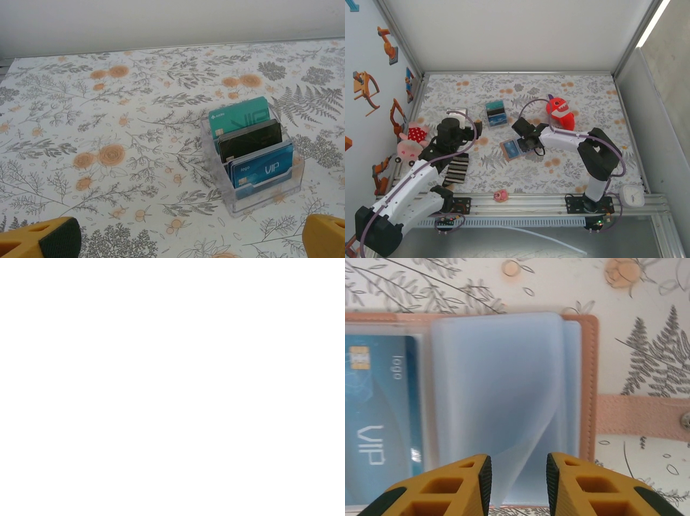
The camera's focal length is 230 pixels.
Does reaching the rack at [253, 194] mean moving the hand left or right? right
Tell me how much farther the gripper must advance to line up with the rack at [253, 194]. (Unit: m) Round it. 0.17m
